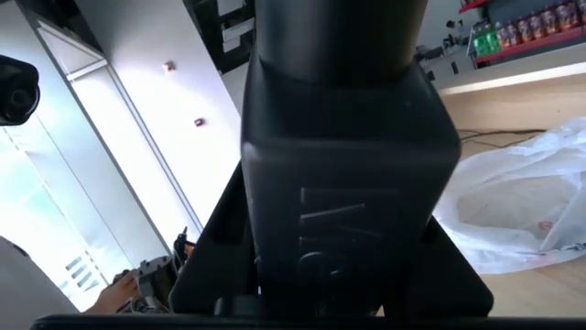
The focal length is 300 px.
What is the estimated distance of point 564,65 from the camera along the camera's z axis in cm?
52.4

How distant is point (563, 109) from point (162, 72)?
3.443 meters

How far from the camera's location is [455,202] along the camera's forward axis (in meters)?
0.578

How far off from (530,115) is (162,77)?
3.378 metres

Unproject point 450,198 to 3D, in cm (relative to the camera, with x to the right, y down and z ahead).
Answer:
(30.9, 6.4, 57.8)

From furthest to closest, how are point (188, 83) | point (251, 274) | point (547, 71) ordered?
point (188, 83)
point (547, 71)
point (251, 274)

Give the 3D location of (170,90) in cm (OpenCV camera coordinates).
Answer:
(-133.0, -83.7, 335.5)

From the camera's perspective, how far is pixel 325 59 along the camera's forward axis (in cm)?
5.2

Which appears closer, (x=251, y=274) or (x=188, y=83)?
(x=251, y=274)

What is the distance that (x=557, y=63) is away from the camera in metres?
0.551

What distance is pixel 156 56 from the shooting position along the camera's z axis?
326.4cm

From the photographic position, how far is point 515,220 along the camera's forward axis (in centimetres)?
46.2

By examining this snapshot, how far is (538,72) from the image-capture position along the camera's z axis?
56.7 cm

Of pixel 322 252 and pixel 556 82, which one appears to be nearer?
pixel 322 252

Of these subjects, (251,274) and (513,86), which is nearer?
(251,274)

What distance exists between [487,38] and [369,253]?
2382 mm

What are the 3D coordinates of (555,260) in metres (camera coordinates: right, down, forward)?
(0.315, 0.113, 0.356)

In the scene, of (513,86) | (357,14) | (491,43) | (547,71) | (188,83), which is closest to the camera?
(357,14)

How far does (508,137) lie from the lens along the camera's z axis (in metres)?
0.732

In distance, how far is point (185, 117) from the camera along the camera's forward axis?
3.423 metres

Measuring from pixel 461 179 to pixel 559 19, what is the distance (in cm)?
193.4

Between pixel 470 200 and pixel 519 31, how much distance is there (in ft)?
6.309

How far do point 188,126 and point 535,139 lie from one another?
3.339m
